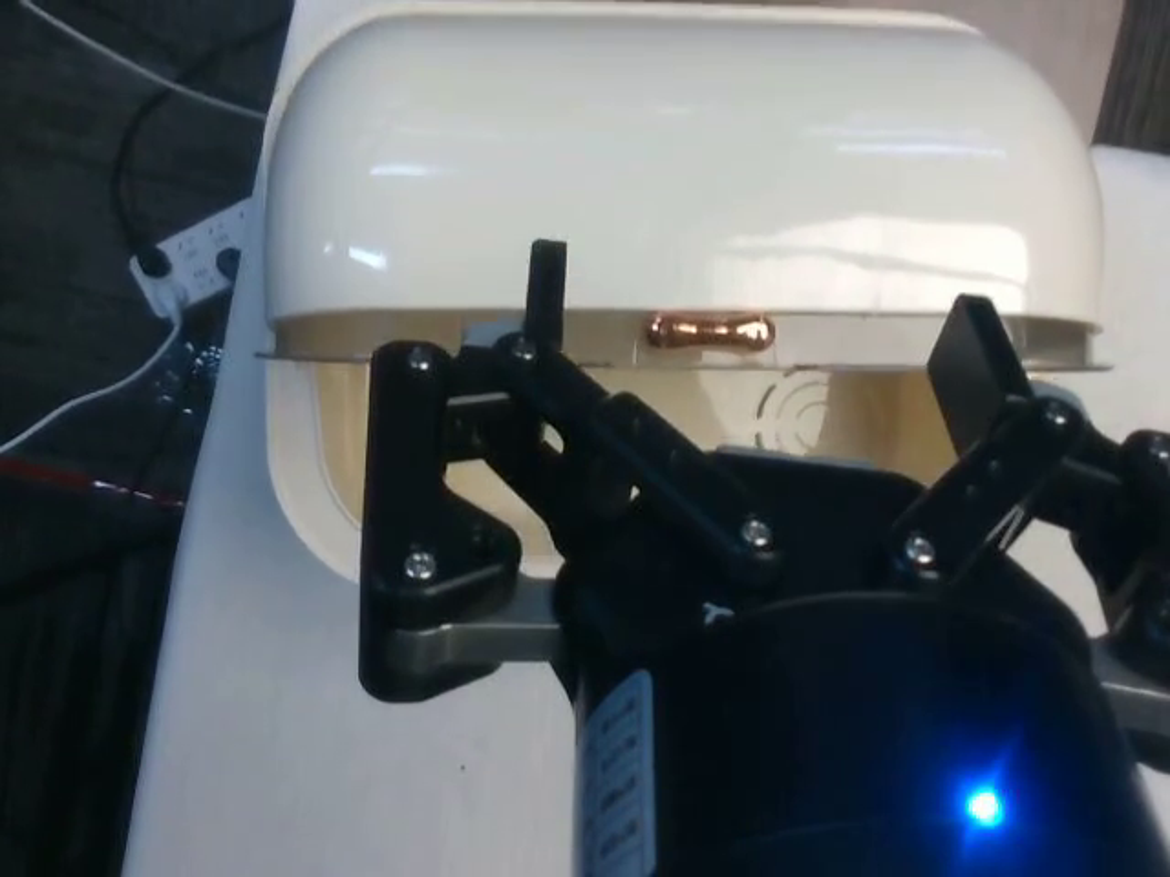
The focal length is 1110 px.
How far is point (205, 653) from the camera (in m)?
0.65
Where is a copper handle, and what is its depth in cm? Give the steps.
Pixel: (712, 329)
Opposite edges: (646, 333), (774, 333)
Span in the image = 774 - 646 = 128 px
Real span ≈ 4.3 cm
Depth = focal length · real span / span in the image = 1110 · 4.3 / 128 = 37.3 cm
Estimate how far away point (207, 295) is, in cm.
141.8
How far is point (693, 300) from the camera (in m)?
0.37
